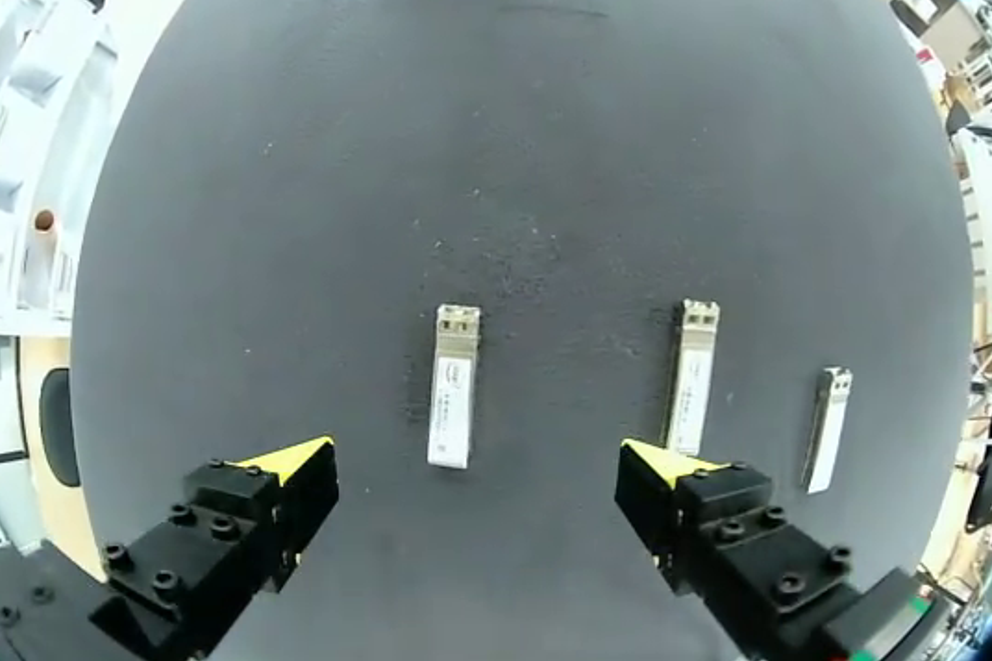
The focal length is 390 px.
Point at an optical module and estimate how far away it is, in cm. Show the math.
Pixel: (456, 386)
Edge pixels: (448, 468), (459, 305)
Span in pixels = sqrt((459 - 448)**2 + (468 - 305)**2) = 163 px
Physical span ~ 5.7 cm
Distance = focal length * physical span / span in pixels = 390 * 5.7 / 163 = 13.6 cm
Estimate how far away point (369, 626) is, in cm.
12.5
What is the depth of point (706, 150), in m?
0.133
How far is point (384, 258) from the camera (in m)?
0.141
